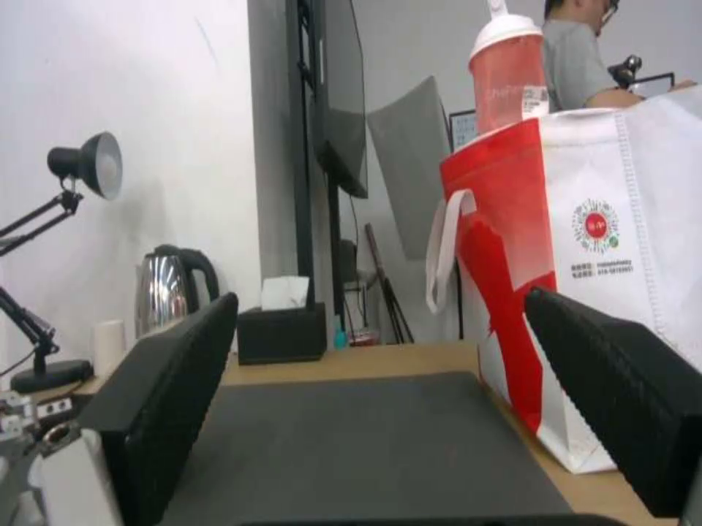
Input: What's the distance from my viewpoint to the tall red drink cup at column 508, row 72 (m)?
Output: 0.425 meters
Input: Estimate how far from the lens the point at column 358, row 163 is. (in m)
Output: 1.430 meters
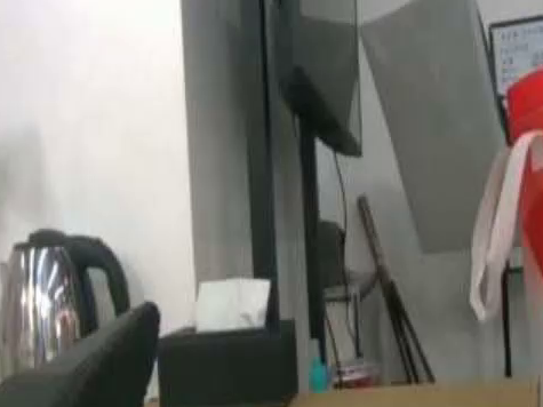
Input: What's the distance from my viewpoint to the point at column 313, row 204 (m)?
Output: 1.577 meters
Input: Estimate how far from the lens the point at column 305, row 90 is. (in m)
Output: 0.979 meters
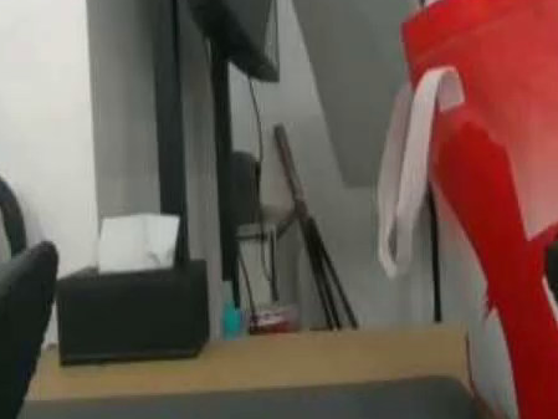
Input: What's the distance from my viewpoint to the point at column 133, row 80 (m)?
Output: 1.117 meters
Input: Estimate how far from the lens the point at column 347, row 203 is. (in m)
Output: 3.302 meters
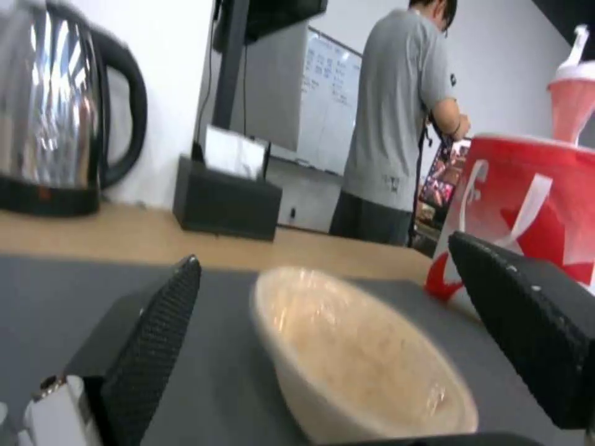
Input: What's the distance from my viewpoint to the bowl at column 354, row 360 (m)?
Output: 0.276 meters
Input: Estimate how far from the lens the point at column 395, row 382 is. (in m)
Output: 0.252 meters
